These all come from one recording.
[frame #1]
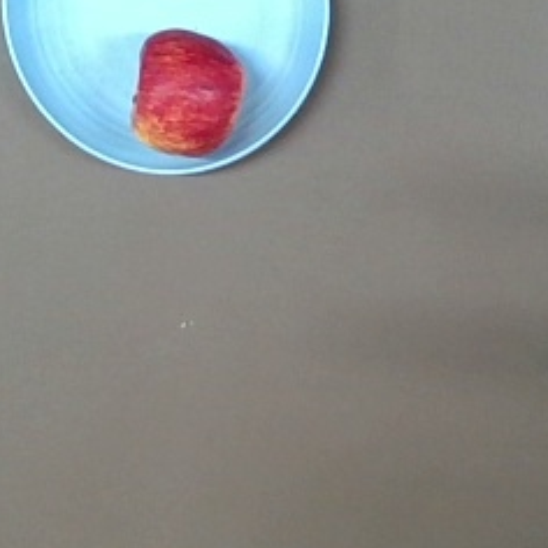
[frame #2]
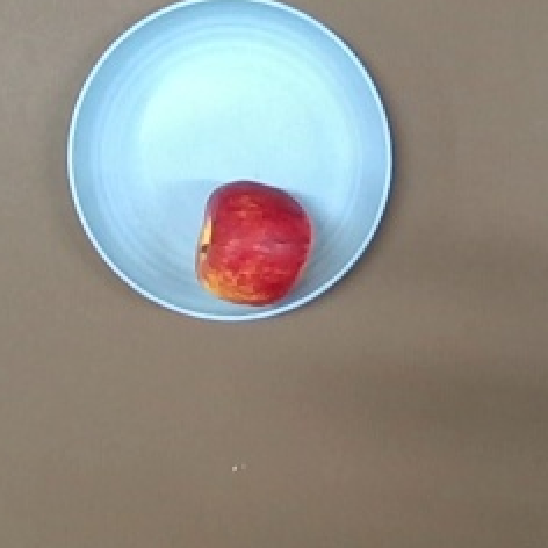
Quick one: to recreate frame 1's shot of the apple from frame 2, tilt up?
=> no
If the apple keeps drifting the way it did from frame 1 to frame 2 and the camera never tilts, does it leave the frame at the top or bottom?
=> bottom
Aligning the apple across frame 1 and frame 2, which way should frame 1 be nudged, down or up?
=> down
